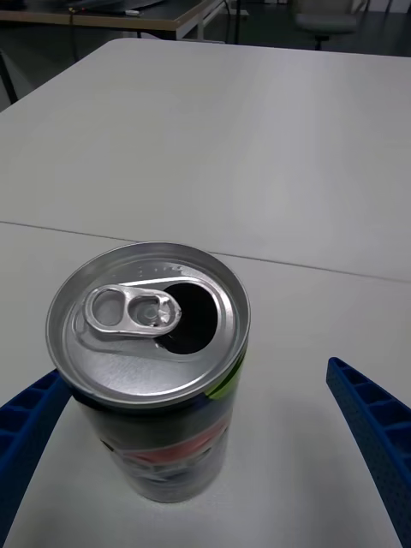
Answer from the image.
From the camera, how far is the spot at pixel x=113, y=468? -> 154 mm
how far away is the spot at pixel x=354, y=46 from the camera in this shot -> 3575 mm
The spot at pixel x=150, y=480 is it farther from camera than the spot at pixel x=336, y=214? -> no
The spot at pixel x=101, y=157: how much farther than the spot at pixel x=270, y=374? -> 166 mm
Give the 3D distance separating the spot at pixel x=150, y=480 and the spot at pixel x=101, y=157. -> 321 mm
